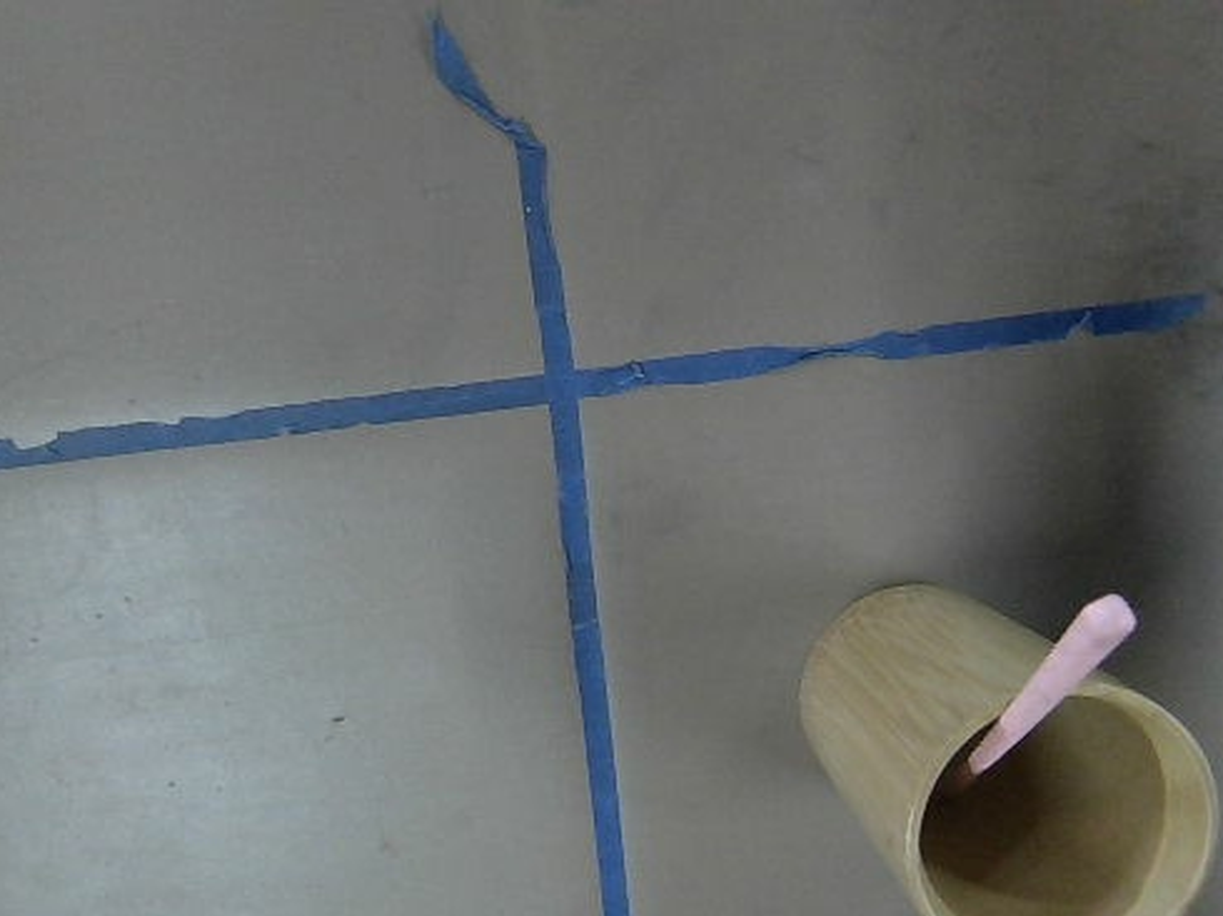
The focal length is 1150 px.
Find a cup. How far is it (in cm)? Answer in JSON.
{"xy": [1052, 872], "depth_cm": 34.3}
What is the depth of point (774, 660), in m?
0.415
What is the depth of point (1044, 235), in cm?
38.4
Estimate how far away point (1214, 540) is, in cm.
40.7
